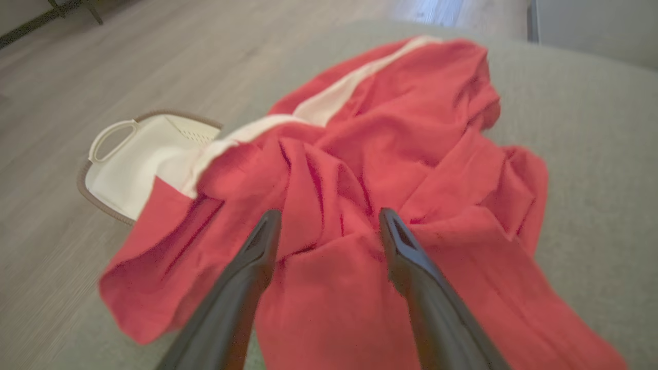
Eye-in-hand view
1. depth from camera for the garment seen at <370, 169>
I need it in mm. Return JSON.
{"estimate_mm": 131}
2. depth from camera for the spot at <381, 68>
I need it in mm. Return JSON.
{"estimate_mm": 167}
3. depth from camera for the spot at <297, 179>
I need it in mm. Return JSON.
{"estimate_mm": 115}
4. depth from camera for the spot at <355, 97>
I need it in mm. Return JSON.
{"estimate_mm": 164}
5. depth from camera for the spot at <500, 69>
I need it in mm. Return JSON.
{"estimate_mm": 205}
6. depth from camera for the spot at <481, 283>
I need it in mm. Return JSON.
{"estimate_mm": 110}
